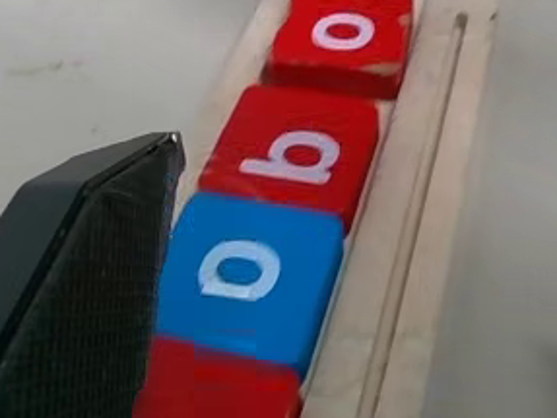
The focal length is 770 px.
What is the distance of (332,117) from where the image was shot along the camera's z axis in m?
0.147

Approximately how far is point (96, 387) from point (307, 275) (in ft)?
0.161

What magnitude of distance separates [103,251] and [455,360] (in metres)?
0.064

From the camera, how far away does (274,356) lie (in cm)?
11.4

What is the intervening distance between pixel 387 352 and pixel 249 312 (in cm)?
2.2

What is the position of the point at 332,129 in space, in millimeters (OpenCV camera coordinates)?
(10, -15, 145)

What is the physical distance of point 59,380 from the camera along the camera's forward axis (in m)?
0.071

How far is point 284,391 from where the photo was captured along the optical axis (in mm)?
110

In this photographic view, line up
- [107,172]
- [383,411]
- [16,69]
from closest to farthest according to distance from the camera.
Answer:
[107,172]
[383,411]
[16,69]

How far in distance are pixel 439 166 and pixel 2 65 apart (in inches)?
4.06

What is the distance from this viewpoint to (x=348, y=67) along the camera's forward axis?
15.8cm

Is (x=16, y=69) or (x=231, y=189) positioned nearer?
(x=231, y=189)

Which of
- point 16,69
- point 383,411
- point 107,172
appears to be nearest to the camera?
point 107,172

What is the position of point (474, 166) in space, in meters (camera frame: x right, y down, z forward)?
(0.037, -0.008, 0.145)

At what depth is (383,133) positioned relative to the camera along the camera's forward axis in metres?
0.148

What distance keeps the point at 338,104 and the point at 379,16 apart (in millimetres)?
31

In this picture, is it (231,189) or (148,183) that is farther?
(231,189)

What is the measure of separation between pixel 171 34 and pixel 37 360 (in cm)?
12.6

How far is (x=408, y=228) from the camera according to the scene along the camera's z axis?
0.439ft

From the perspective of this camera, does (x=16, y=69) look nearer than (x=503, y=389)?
No

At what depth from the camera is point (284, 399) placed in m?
0.109

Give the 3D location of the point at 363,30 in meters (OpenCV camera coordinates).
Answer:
(0.019, -0.039, 0.165)

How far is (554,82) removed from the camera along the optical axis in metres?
0.156
